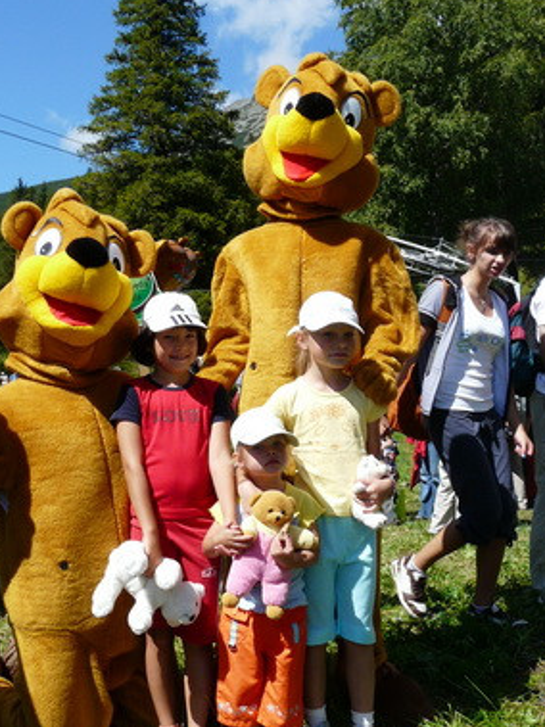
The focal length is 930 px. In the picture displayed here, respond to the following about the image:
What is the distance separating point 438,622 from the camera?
185 inches

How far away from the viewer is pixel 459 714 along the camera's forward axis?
11.6ft

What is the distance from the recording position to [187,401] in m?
3.29

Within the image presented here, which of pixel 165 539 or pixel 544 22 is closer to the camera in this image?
pixel 165 539

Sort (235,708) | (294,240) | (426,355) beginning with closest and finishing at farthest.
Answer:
(235,708) < (294,240) < (426,355)

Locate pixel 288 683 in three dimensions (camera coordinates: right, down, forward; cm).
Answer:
(5, 108, 307)

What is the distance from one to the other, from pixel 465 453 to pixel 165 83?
32.7 m

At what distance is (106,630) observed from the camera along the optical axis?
10.5 feet

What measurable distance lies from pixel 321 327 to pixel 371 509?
65cm

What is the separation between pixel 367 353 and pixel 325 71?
117cm

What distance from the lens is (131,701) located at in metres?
3.43

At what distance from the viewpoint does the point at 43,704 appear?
3.12 m

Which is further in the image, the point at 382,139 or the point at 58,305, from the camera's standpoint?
the point at 382,139

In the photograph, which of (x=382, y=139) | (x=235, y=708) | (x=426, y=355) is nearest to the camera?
(x=235, y=708)

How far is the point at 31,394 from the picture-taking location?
3355 mm

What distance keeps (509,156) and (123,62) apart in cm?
1538

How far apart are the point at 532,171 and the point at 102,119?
1603 cm

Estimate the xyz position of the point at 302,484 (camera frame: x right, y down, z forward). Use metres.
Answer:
(0.10, 0.43, 3.26)

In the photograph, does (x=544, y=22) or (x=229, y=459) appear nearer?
(x=229, y=459)

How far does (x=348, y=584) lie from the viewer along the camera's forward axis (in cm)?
327

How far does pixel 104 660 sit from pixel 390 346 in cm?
157

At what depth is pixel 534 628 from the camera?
455cm

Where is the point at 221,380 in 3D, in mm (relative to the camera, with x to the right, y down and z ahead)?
(-198, 68, 3586)
